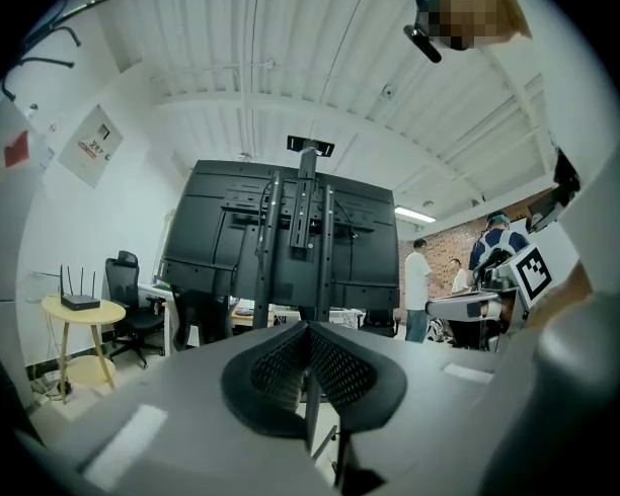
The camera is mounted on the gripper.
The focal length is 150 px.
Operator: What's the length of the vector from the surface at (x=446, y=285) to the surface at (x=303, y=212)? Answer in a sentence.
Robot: The real-world distance between the surface at (x=446, y=285) and the surface at (x=303, y=212) is approximately 3.954 m.
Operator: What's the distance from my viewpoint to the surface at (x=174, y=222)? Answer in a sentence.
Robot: The surface at (x=174, y=222) is at a depth of 0.576 m.
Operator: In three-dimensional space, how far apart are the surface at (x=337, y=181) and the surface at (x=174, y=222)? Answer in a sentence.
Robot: From the surface at (x=337, y=181) to the surface at (x=174, y=222) it is 0.851 m.
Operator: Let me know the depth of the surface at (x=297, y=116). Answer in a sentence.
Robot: The distance from the camera to the surface at (x=297, y=116) is 1.491 m.
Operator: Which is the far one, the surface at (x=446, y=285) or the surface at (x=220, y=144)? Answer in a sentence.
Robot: Between the surface at (x=446, y=285) and the surface at (x=220, y=144), the more distant from the lens is the surface at (x=446, y=285).
